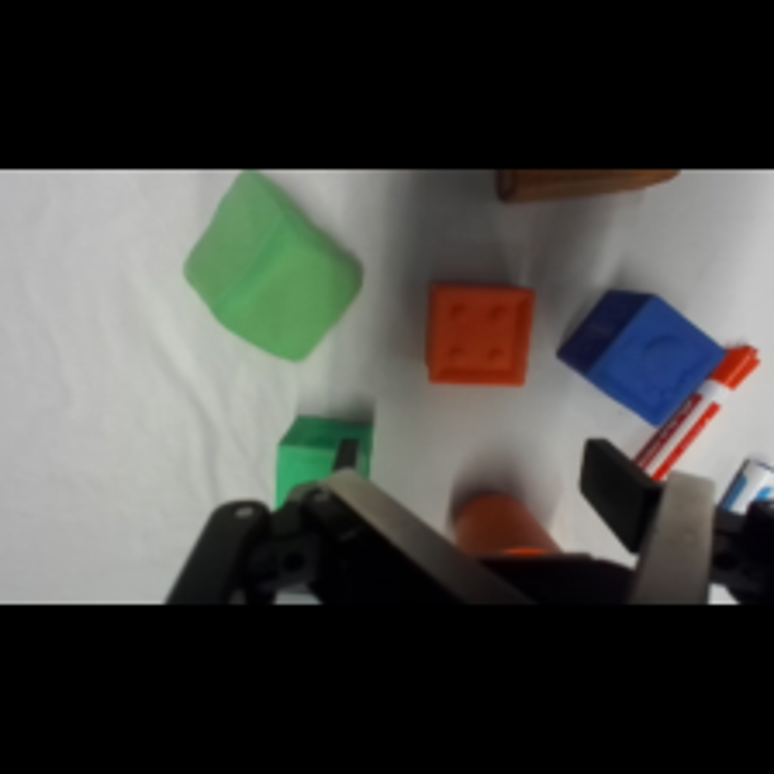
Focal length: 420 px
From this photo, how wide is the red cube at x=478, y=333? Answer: It's about 5.7cm across.
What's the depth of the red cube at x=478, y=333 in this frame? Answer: 24.0cm from the camera.
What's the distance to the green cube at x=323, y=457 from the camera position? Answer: It's about 25.9cm away.
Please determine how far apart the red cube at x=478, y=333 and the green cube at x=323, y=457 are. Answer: About 12.0cm.
